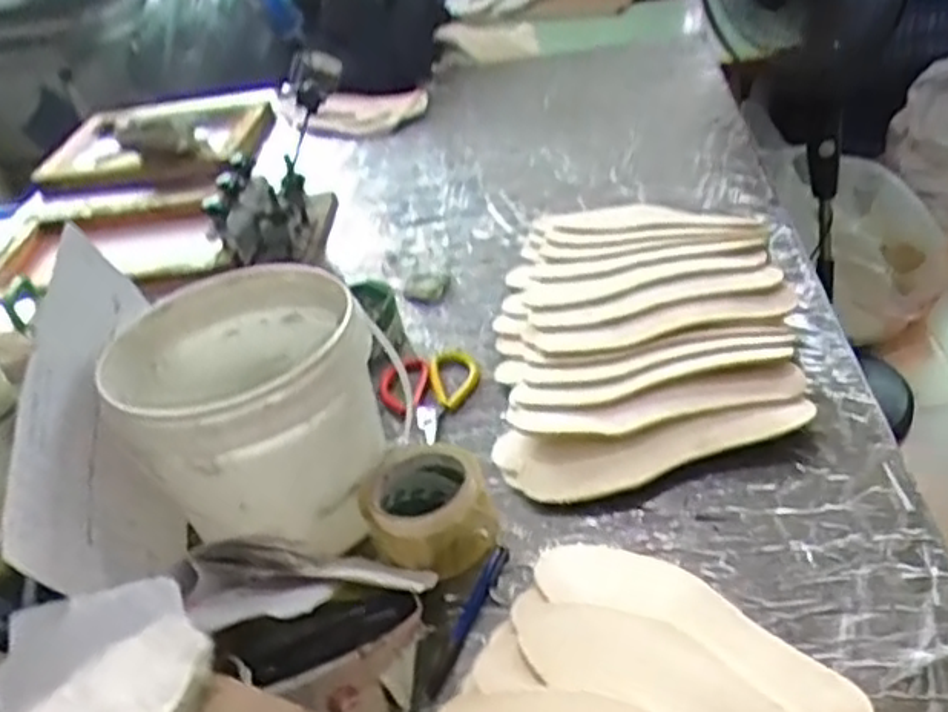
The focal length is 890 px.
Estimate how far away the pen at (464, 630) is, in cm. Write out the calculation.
Edges: (505, 547), (428, 697)
Actual size across the line of sight ≈ 13.5 cm
Size in the image = √((505 - 428)² + (697 - 547)²) = 169 px
Depth = focal length × actual size / size in the image = 890 × 13.5 / 169 = 71.1 cm
